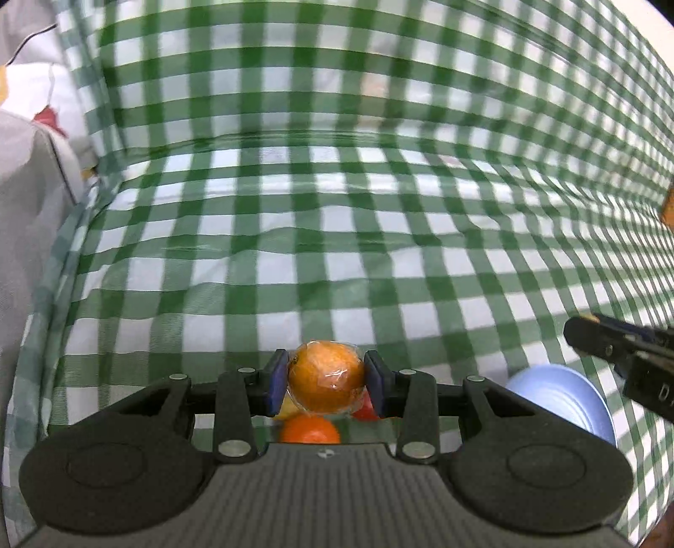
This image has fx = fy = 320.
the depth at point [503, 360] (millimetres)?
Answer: Around 254mm.
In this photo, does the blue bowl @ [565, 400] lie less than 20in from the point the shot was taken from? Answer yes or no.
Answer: Yes.
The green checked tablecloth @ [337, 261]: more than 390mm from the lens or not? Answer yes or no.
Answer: No.
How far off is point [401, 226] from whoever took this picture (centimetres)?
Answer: I'd estimate 32.6cm.
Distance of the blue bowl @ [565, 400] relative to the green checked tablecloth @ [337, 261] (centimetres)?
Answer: ~27.0cm
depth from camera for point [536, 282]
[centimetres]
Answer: 30.9cm.
